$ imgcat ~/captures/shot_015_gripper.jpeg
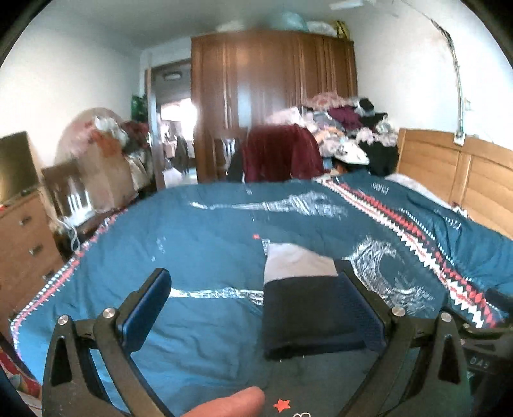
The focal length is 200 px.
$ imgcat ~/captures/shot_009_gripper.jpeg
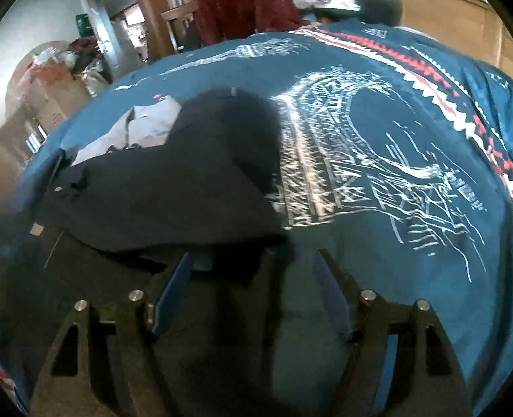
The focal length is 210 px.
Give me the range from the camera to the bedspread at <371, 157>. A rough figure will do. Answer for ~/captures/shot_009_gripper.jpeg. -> 19cm
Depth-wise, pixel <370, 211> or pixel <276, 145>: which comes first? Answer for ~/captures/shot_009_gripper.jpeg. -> Pixel <370, 211>
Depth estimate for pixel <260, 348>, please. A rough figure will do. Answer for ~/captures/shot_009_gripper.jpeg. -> 12cm
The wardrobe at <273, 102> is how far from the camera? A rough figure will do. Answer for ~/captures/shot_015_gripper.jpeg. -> 196cm
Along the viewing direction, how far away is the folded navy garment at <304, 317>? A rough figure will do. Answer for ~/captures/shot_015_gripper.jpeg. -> 37cm
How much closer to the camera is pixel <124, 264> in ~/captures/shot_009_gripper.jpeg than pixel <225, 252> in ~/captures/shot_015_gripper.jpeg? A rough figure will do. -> 49cm
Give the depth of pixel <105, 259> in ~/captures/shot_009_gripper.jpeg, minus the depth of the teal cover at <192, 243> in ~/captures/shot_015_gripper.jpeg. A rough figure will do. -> -53cm
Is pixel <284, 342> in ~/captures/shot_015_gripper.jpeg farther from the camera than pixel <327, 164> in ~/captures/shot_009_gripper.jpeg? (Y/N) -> Y
